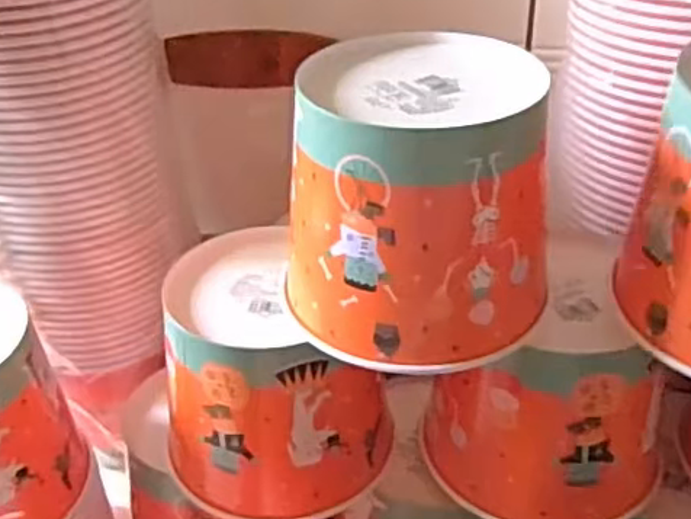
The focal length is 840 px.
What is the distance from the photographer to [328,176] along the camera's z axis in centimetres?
43.0

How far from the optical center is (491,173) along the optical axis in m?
0.411

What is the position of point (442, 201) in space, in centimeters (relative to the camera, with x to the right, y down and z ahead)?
(4.7, -2.8, 41.3)

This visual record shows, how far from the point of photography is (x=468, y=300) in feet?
1.434

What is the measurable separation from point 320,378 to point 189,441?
0.106 meters

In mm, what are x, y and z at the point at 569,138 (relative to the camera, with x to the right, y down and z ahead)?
(154, -82, 586)

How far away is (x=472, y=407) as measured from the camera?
0.524 metres

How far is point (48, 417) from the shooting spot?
55.2 centimetres

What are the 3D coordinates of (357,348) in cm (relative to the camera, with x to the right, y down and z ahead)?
(0.6, 4.9, 45.9)

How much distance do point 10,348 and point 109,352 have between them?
0.441 ft

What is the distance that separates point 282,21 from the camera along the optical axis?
93.0cm

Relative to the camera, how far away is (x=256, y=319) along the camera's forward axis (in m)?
0.510

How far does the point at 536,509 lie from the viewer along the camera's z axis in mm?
522

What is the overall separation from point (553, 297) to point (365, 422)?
0.472 feet

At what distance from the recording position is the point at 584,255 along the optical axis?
59.0 cm

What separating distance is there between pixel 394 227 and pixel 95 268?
29.7 centimetres

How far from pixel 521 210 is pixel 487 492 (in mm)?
199

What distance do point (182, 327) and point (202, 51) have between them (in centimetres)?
28.7
